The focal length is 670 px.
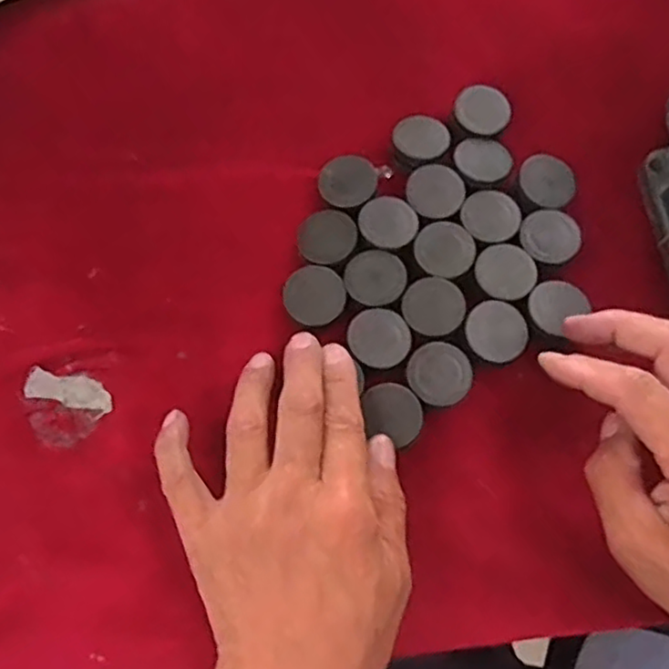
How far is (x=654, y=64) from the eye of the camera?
0.428m

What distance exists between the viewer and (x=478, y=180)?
0.379m

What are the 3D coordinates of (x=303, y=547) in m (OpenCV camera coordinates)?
(-0.012, 0.084, 0.267)

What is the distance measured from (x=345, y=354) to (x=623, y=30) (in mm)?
294

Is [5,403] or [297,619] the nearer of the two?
[297,619]

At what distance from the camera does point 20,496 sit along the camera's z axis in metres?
0.338

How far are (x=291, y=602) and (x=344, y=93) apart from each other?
293 mm

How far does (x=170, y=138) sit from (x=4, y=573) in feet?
0.832

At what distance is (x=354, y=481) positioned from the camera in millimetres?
284

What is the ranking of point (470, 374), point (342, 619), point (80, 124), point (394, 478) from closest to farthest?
point (342, 619)
point (394, 478)
point (470, 374)
point (80, 124)

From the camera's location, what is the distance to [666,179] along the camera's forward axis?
38.2 cm

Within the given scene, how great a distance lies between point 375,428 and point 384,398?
16 mm

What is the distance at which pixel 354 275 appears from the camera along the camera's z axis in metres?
0.358

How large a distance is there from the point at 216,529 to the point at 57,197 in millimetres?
224

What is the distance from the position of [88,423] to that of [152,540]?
0.070 meters

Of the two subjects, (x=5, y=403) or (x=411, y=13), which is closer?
(x=5, y=403)

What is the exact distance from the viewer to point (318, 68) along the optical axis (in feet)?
1.364

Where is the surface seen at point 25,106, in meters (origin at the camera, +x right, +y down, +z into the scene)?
(-0.187, -0.139, 0.408)

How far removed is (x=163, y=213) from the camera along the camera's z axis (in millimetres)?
391

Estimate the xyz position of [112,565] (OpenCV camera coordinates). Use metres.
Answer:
(-0.108, 0.112, 0.326)

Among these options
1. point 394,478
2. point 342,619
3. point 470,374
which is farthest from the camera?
point 470,374

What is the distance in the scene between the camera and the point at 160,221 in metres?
0.390

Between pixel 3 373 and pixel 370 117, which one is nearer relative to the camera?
pixel 3 373
